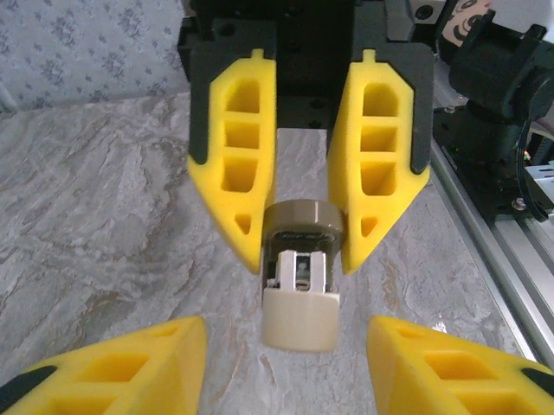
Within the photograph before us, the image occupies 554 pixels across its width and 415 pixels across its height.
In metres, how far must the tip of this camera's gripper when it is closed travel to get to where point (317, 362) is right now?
0.20

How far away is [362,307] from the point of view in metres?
0.29

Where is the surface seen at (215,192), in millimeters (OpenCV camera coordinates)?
(-19, -5, 101)

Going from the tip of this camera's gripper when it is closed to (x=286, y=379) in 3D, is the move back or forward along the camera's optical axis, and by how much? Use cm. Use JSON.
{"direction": "forward", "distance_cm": 16.8}

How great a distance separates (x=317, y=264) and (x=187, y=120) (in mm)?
480

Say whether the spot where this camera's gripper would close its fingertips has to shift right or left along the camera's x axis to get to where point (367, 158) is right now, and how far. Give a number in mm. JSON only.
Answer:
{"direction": "right", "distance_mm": 24}

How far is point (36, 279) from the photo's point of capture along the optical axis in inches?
13.62

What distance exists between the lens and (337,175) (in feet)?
0.39

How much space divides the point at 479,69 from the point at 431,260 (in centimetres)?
18.4

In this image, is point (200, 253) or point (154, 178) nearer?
point (200, 253)

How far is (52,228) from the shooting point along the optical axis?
1.291 ft

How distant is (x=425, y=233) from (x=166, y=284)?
26.1 centimetres

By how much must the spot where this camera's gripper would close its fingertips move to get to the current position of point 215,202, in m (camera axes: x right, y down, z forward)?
(-0.021, -0.037, 0.008)

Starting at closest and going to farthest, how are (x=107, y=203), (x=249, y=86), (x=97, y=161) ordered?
(x=249, y=86) < (x=107, y=203) < (x=97, y=161)

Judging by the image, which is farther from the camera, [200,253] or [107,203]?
[107,203]

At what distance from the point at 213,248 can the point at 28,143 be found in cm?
39.3

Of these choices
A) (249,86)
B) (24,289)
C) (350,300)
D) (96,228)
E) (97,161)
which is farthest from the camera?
(97,161)

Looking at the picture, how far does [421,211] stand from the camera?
14.22 inches

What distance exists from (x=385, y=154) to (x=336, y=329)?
53mm

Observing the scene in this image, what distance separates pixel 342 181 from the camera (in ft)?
0.35

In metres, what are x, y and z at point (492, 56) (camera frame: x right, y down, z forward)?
(0.190, -0.137, 0.303)

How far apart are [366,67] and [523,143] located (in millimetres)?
343

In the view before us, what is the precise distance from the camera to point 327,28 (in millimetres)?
114

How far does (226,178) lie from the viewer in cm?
10.8

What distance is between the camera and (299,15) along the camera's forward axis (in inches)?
4.34

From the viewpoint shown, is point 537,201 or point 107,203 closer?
point 537,201

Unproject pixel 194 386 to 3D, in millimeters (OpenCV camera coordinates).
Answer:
(-22, 45, 84)
